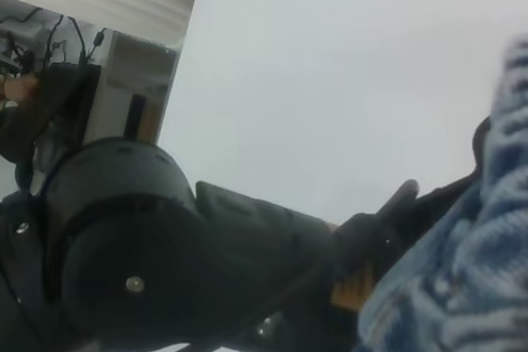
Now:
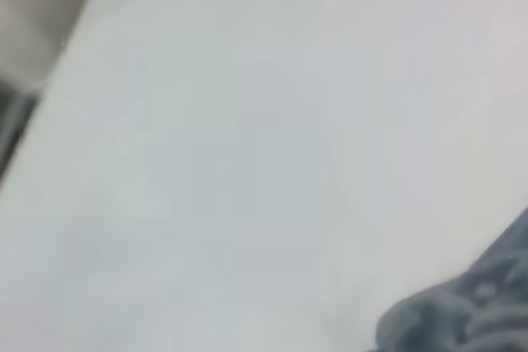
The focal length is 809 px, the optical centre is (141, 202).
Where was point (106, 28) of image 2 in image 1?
out of view
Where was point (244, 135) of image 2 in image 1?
[343, 59]
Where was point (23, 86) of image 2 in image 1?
[166, 48]
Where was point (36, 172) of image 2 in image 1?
[181, 126]
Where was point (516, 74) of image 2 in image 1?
out of view
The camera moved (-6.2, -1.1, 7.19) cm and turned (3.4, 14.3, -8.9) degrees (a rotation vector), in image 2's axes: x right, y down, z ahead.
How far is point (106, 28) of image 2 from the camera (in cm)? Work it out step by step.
In image 1: out of view, so can't triangulate
Depth by eye ~ 75.9 cm
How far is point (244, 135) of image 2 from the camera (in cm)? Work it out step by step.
In image 1: (343, 59)
Lens distortion: small
With the camera's turn undone = (343, 59) rotated by (-3.4, -14.3, 8.9) degrees = (152, 128)
Parallax in x = 152 - 244 = -92 px
Pixels from centre = 152 - 141 = 11 px
Depth = (focal length * move right - pixels from centre * move ahead) / parallax = (809 * (-6.2) - 11 * 7.19) / (-92) = (-5015.8 - 79.09) / (-92) = -5094.89 / (-92) = 55.4 cm
